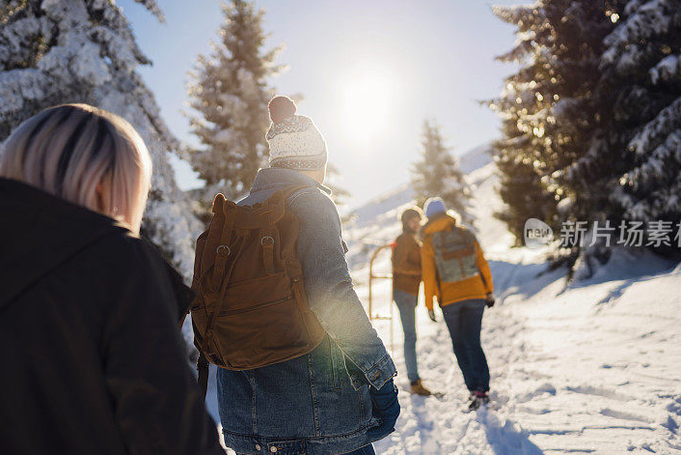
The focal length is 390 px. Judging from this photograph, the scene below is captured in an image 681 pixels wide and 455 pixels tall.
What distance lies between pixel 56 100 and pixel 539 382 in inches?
343

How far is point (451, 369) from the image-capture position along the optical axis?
652cm

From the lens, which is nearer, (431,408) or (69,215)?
(69,215)

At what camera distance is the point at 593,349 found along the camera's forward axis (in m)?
6.03

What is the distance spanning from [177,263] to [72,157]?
20.8ft

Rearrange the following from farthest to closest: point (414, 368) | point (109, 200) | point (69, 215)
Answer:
point (414, 368), point (109, 200), point (69, 215)

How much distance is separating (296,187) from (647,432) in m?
4.11

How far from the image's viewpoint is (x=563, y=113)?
36.1 feet

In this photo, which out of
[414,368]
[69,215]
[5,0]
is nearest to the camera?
[69,215]

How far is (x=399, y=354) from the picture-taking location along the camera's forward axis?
7.91 metres

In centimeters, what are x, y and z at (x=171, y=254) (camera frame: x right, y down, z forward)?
(-303, 49, 706)

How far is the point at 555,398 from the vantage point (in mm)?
4626

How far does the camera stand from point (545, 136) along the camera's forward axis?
11.9 metres

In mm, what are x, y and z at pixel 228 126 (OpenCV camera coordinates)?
(-3690, -3333, 12966)

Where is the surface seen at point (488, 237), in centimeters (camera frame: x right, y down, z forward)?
(2096, 138, 5414)

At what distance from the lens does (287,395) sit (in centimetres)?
175

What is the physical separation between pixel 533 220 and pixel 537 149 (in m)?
9.24

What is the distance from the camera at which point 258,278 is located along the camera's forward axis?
5.56ft

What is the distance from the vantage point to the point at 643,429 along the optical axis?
11.8ft

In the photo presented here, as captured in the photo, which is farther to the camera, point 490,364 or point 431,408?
point 490,364

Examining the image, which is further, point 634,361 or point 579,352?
point 579,352

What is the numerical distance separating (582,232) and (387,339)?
287 inches

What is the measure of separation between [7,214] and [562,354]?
7.18 metres
